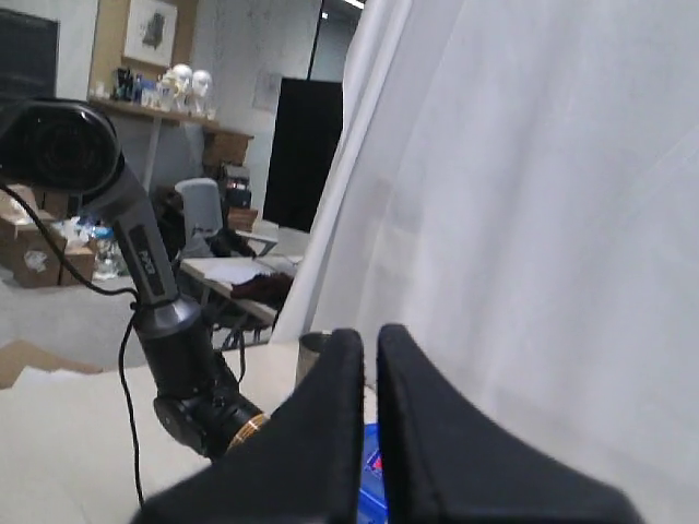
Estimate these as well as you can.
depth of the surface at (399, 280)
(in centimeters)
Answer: about 88.9 centimeters
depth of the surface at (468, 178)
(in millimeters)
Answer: about 795 millimeters
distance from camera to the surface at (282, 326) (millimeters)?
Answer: about 1063 millimeters
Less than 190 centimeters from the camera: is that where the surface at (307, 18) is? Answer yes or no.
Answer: no
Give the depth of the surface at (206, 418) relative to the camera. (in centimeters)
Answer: about 50.0 centimeters
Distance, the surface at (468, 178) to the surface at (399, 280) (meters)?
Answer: about 0.205 meters
